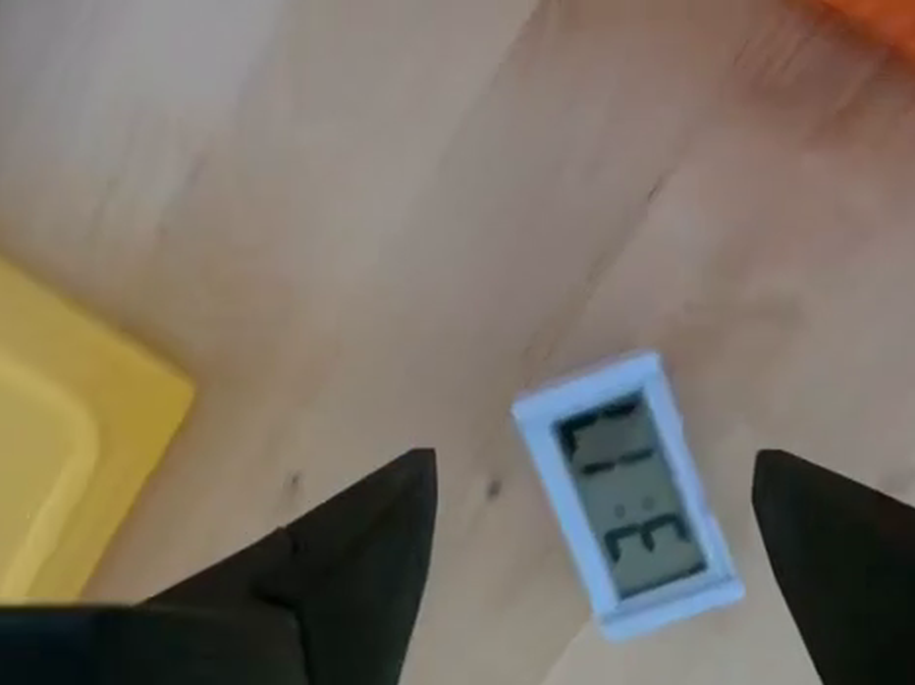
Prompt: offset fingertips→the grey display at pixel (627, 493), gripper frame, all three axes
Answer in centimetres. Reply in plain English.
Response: 1.1 cm to the right, 2.5 cm down and 3.3 cm forward to reach the grey display at pixel (627, 493).

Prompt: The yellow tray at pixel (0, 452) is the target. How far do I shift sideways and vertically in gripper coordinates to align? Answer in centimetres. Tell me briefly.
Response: It's 14.8 cm to the left and 2.2 cm down.

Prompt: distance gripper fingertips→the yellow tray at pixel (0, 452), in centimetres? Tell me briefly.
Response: 15.7 cm in a straight line.

